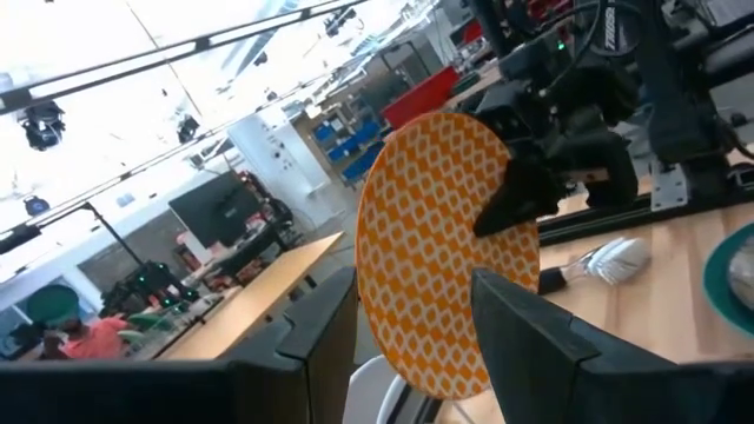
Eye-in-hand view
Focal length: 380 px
- State the distance between the gripper fingertips and the patterned plate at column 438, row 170. Answer in cm.
- 19.2 cm
